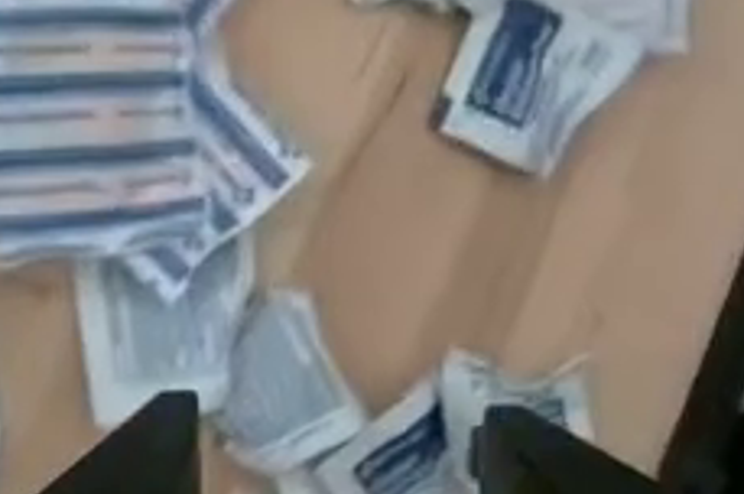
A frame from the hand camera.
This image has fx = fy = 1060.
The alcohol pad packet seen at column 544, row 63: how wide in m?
0.044 m
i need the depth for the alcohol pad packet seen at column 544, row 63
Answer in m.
0.306 m
